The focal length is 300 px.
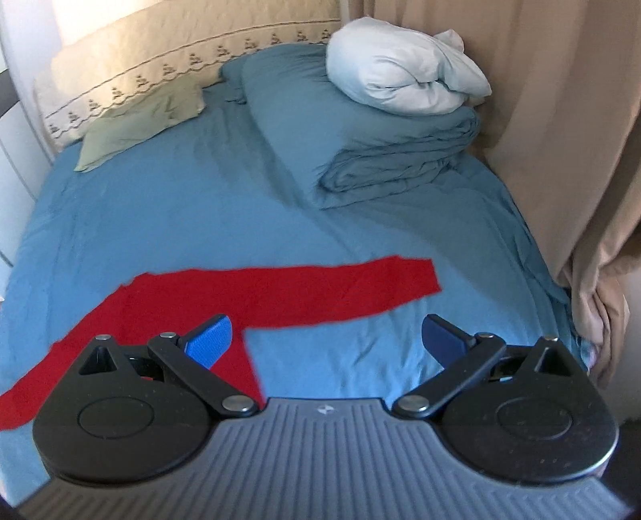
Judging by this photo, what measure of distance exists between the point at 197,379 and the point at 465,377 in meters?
0.069

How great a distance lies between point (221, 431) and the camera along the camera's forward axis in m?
0.049

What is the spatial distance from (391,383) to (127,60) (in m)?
1.696

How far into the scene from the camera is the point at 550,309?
52.6 centimetres

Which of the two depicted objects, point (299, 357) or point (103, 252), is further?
point (103, 252)

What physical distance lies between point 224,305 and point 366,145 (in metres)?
0.457

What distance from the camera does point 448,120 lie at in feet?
1.976

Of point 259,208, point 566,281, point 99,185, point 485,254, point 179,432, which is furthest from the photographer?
point 99,185

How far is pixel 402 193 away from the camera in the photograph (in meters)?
0.756

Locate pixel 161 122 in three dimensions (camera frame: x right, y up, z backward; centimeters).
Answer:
(-71.8, 59.3, -106.2)

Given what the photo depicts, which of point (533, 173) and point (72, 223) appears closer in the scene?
point (533, 173)

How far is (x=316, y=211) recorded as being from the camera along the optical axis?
2.429 ft

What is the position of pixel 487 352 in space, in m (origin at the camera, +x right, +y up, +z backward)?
(0.048, -0.028, -0.077)

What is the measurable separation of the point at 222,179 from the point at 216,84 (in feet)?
2.664

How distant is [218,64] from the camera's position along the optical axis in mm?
1256

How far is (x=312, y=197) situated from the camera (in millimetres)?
671

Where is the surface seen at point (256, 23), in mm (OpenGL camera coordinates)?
(-367, 1235, -1180)

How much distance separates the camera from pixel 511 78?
511 millimetres

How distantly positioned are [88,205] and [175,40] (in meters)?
0.918

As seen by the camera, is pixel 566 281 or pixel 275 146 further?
pixel 275 146

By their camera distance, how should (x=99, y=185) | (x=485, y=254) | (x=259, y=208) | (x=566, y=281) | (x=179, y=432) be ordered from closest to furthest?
1. (x=179, y=432)
2. (x=566, y=281)
3. (x=485, y=254)
4. (x=259, y=208)
5. (x=99, y=185)

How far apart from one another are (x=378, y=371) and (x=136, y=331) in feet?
1.706

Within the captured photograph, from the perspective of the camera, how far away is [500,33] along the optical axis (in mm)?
464
